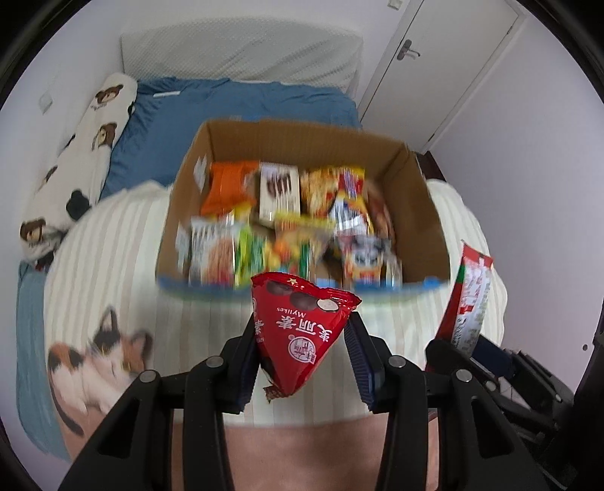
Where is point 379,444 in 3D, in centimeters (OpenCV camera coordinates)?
(12.3, 30.3, 26.6)

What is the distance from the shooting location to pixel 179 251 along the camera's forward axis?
0.26 meters

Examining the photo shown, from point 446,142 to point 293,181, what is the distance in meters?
2.10

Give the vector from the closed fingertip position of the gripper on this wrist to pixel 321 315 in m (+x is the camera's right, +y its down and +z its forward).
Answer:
(0.008, -0.010, -0.036)

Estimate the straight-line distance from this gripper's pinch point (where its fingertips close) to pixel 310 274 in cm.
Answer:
18.8

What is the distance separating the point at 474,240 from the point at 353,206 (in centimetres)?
35.2

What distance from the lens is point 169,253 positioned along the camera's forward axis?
238 mm

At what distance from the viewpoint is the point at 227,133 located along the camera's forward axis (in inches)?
12.08

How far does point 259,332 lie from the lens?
91 millimetres

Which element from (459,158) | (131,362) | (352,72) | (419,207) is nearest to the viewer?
(131,362)

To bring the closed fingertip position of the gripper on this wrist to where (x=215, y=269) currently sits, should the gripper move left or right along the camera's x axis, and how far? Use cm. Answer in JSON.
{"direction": "left", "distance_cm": 10.7}

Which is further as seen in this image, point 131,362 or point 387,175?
point 387,175

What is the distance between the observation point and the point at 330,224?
326 millimetres

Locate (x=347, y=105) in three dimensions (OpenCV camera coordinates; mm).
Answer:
(302, -1032, 1329)

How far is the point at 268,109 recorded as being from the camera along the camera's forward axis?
1127mm

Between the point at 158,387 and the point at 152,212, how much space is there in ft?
1.12

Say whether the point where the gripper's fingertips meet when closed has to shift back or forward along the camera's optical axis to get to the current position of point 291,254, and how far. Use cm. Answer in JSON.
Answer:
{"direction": "forward", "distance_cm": 17.4}

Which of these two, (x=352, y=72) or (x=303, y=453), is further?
(x=352, y=72)

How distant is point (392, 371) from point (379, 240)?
28.4 cm

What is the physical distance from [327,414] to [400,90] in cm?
194.7

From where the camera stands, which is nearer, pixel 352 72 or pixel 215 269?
pixel 215 269

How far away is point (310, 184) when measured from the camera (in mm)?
359

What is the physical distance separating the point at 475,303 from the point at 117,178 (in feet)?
3.56

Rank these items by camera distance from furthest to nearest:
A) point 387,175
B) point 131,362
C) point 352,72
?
point 352,72
point 387,175
point 131,362

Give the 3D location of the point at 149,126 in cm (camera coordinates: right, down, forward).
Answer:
(-74.5, -62.7, 80.1)

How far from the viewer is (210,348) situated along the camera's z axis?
0.27m

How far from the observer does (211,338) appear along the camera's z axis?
27.9cm
